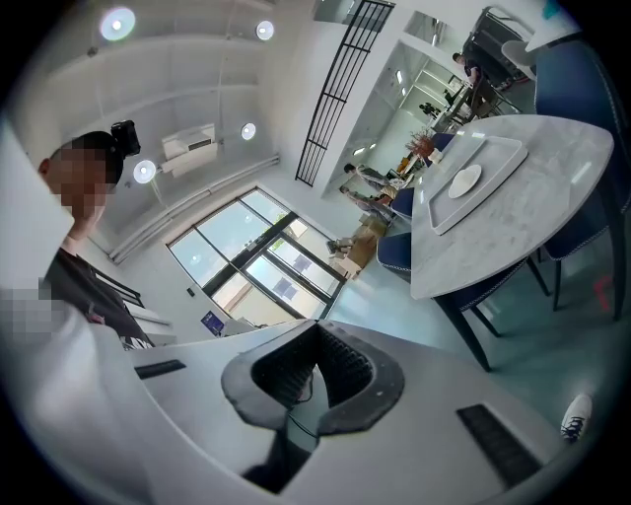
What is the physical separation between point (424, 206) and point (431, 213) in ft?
0.663

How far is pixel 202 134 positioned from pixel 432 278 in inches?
181.76

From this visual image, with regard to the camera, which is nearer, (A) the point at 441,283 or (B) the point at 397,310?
(A) the point at 441,283

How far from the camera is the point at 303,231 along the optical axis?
175.96 inches

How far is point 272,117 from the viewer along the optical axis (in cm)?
382.4

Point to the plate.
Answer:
(465, 180)

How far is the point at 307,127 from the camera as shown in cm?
376.2

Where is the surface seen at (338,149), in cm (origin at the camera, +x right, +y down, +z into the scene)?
(65.5, -286.8, 392.2)

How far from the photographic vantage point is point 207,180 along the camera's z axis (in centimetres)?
352.8

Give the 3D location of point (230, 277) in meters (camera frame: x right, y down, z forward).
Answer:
(-2.007, 0.721, 3.159)

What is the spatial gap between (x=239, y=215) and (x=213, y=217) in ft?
2.449

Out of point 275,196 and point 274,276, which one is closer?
point 274,276

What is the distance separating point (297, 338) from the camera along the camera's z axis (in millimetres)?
83

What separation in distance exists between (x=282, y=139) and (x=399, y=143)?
4.383 meters

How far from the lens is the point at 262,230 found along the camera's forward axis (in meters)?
4.041

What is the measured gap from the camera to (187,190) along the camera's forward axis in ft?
10.411

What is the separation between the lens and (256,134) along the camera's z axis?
4016mm

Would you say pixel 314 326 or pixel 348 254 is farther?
pixel 348 254
